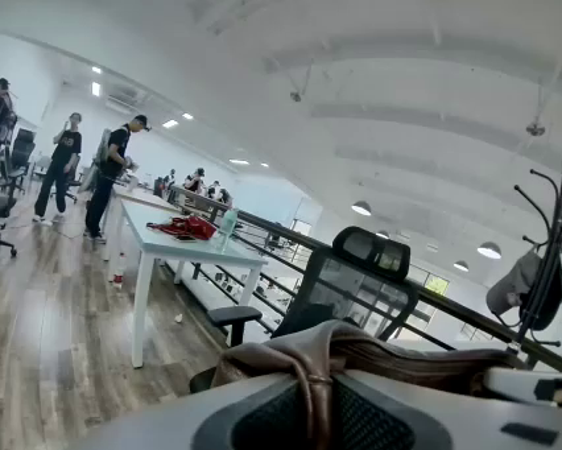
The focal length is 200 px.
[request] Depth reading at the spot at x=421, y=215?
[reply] 13.3 ft
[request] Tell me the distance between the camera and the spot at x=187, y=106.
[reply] 10.3 ft
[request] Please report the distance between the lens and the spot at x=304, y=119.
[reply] 13.6 ft
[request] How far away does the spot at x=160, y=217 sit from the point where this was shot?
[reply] 4.4 ft
